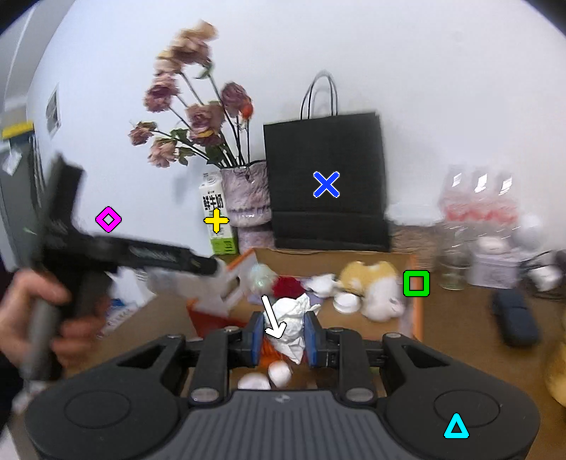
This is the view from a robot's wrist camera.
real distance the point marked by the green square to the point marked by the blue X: 26.0 cm
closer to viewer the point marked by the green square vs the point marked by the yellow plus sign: the point marked by the green square
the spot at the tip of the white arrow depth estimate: 12.9 cm
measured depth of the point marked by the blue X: 50.0 cm
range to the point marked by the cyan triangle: 3.9 cm
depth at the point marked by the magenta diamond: 118.0 cm
